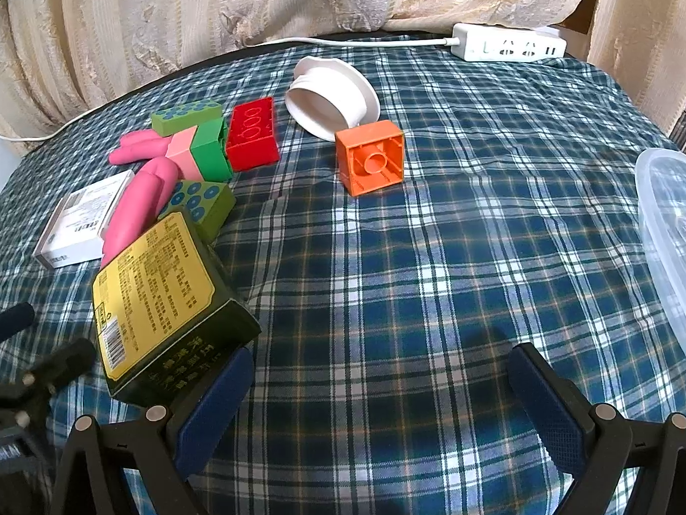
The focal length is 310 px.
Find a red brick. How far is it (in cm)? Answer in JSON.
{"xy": [253, 138], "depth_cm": 16.9}
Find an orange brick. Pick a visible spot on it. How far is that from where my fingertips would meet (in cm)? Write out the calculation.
Where the fingertips would meet: at (384, 341), depth ≈ 12.9 cm
Orange brick: at (372, 157), depth ≈ 15.0 cm
Forward = object depth - fingertip depth = 15.0 - 12.9 = 2.1 cm
Right of the fingertips ≈ -0.6 cm
Down from the fingertips ≈ -8.7 cm
Straight-line distance = sqrt(forward^2 + right^2 + down^2) = sqrt(2.1^2 + (-0.6)^2 + (-8.7)^2) = 9.0 cm
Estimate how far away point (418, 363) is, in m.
0.113
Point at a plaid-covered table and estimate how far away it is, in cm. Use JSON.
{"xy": [430, 256], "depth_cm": 14.1}
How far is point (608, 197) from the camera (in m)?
0.165
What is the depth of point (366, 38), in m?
0.338
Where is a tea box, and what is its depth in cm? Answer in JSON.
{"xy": [164, 290], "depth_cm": 9.3}
